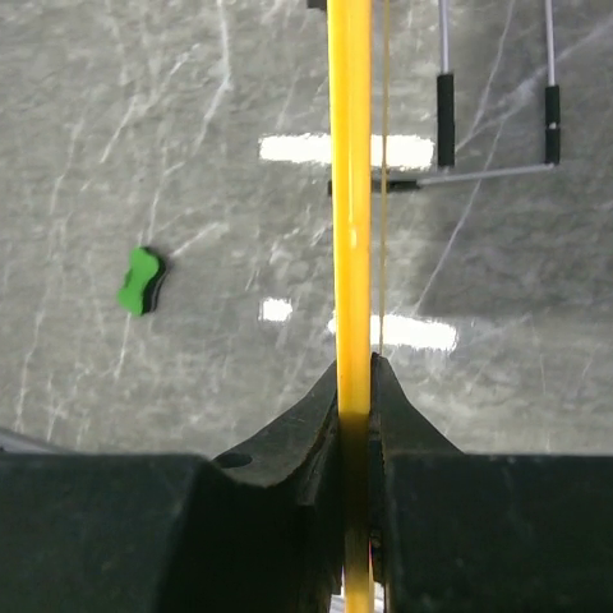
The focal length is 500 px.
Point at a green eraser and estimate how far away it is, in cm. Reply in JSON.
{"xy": [137, 296], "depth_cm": 52.0}
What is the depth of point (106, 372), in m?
0.590
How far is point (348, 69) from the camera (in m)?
0.081
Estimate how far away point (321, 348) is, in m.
0.477
